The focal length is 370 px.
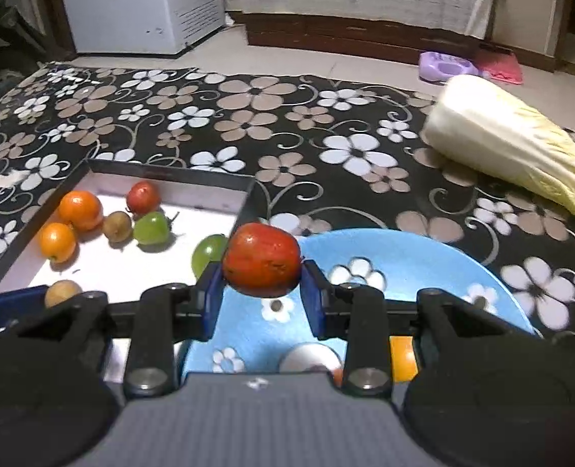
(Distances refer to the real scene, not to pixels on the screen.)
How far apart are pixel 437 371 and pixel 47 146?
1.667 feet

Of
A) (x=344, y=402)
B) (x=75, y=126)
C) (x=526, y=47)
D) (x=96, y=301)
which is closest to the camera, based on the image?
(x=344, y=402)

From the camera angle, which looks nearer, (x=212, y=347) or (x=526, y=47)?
(x=212, y=347)

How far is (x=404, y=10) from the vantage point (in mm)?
1367

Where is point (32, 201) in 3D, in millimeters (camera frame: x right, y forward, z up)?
(-276, 342, 26)

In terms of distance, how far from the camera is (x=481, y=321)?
0.259 ft

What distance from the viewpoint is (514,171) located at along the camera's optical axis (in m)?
0.304

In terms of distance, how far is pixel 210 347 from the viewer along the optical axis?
21.1 cm

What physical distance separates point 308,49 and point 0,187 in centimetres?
164.3

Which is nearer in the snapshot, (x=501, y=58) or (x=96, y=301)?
(x=96, y=301)

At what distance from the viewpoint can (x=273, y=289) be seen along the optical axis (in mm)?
140

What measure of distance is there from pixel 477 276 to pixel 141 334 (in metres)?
0.221

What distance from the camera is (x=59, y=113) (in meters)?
0.473

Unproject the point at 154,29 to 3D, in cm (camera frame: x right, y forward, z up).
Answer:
(-66.6, 161.1, 101.4)

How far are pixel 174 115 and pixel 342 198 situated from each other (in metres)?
0.252

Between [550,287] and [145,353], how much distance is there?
30.3cm

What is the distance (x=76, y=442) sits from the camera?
41 millimetres

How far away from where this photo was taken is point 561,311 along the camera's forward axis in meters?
0.234

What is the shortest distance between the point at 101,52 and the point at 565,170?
226.1cm

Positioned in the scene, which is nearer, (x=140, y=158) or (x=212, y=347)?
(x=212, y=347)

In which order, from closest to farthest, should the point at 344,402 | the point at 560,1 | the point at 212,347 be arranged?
1. the point at 344,402
2. the point at 212,347
3. the point at 560,1

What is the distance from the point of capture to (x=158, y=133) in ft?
1.366

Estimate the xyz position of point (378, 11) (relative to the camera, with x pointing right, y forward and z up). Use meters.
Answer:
(0.419, 1.417, 0.953)
